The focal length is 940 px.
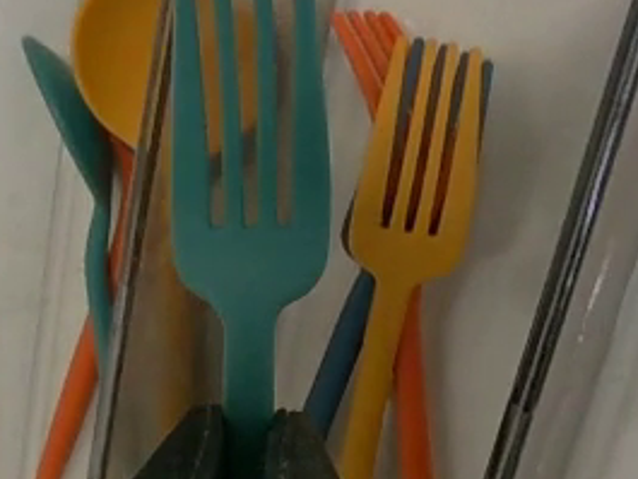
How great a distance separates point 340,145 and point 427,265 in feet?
0.138

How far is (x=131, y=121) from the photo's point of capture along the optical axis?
0.686 feet

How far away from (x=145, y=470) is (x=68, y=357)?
16.5 centimetres

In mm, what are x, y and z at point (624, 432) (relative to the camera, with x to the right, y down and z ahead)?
(63, 40, 195)

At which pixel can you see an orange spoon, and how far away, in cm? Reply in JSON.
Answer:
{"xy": [128, 39], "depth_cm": 20.0}

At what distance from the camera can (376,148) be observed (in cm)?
18.6

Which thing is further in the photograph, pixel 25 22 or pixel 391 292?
pixel 25 22

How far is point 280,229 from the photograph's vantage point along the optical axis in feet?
0.446

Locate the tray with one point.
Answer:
(612, 193)

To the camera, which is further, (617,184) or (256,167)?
(617,184)

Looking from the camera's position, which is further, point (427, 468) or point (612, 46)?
point (427, 468)

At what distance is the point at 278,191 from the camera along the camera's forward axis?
13.6cm

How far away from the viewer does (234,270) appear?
136 millimetres

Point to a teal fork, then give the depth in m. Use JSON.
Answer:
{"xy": [251, 249], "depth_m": 0.136}

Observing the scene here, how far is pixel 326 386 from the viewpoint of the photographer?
0.219m

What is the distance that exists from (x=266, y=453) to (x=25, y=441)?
0.581ft

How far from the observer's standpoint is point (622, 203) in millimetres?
190

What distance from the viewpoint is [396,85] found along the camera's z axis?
0.187 metres

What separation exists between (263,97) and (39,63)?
11.1cm

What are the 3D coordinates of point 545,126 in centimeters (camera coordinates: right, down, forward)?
(4.6, -2.3, 19.7)
